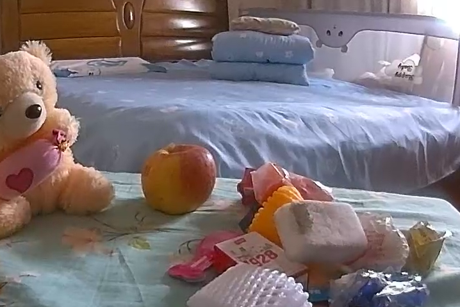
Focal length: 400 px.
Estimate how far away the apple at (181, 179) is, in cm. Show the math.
Physical span ≈ 9.2 cm
Opposite edges: (141, 179), (215, 179)
Span in pixels = 215 - 141 = 74 px
Distance = focal length · physical span / span in pixels = 400 · 9.2 / 74 = 49.7 cm
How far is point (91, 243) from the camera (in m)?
0.425
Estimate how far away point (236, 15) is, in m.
2.987
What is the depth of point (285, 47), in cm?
179.0
